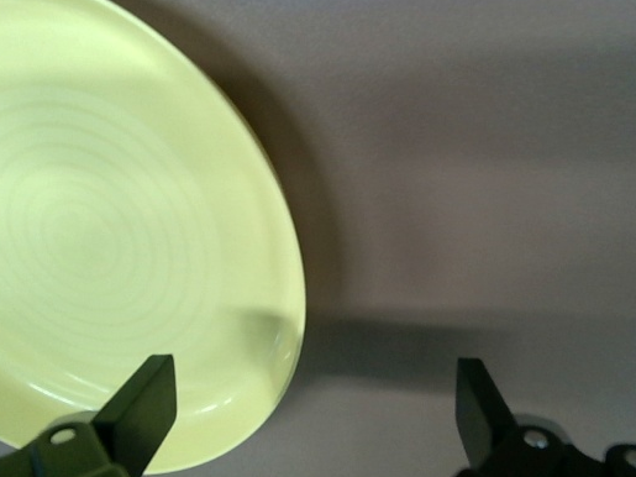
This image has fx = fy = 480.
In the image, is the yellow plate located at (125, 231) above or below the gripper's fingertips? above
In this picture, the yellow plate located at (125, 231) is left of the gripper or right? left
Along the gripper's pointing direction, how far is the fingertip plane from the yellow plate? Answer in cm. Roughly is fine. 1
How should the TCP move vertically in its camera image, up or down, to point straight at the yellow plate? up
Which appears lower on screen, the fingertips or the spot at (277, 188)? the fingertips
